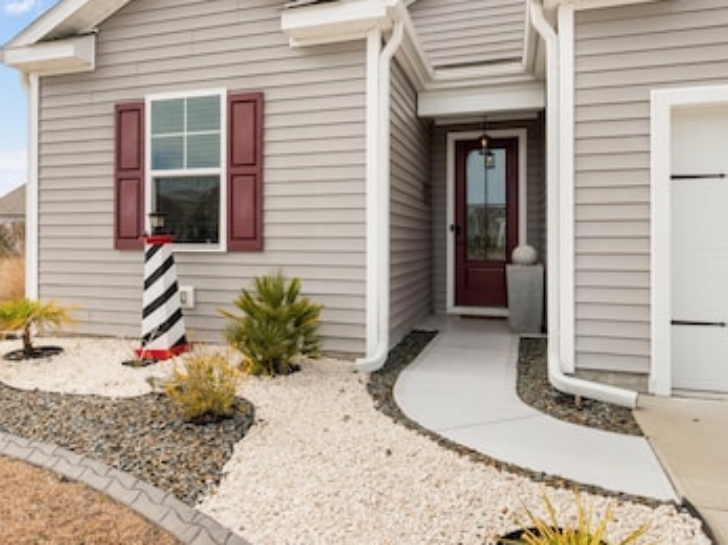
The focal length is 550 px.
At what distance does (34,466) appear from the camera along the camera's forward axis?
2.68m

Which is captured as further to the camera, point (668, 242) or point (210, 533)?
point (668, 242)

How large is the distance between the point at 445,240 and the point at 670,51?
3627mm

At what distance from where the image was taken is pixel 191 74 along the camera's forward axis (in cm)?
516

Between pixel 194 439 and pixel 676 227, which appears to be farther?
pixel 676 227

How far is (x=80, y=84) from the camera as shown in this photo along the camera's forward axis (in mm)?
5408

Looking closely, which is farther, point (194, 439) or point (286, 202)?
point (286, 202)

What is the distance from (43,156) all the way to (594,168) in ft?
17.4

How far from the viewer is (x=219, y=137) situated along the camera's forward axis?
16.8 ft

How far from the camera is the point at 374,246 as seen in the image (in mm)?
4887

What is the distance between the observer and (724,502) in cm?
271

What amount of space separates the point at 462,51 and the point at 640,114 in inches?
162

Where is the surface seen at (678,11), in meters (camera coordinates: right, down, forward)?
(2.14, -1.83, 4.05)

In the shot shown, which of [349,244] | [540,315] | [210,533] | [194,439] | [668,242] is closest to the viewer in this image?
[210,533]

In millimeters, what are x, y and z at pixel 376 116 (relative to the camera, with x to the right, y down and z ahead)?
(82, -1377, 4795)

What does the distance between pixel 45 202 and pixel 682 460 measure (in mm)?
5843

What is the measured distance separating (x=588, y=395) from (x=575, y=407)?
184 mm

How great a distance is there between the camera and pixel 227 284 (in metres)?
5.21

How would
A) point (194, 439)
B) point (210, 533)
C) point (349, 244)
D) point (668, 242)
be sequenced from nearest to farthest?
point (210, 533)
point (194, 439)
point (668, 242)
point (349, 244)

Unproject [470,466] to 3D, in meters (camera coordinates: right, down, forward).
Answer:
(0.51, 0.96, 2.96)

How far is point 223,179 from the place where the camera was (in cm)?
514

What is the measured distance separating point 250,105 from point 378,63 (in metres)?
1.23

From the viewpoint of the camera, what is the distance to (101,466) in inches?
106
